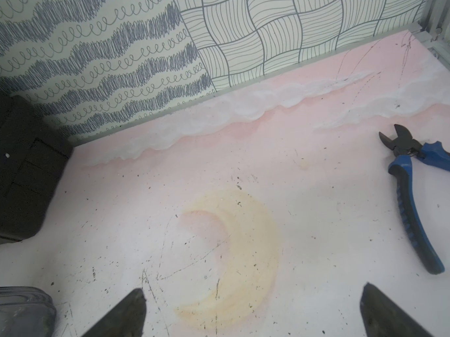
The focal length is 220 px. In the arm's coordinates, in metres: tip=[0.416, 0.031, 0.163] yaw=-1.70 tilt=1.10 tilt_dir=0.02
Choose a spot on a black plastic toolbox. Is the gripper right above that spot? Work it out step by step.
Black plastic toolbox: at (2, 154)
Going straight down, the gripper lands at: (291, 321)
Error right in the picture ≈ -0.392 m
Error up in the picture ≈ 0.188 m
Picture right, in the arm's axes = (cos(yaw), sin(yaw)) = (cos(-1.70), sin(-1.70)) = (-0.129, -0.992)
Picture up, in the arm's axes = (-sin(yaw), cos(yaw)) = (0.992, -0.129)
Move = error right · picture right + error up · picture up = -0.392 · (-0.129, -0.992) + 0.188 · (0.992, -0.129) = (0.237, 0.365) m
Goal = tip + move = (0.416, 0.031) + (0.237, 0.365) = (0.653, 0.396) m
Distance to move = √(0.237² + 0.365²) = 0.435 m
Lined up (within 0.02 m)? 0.435 ≥ 0.02, so no
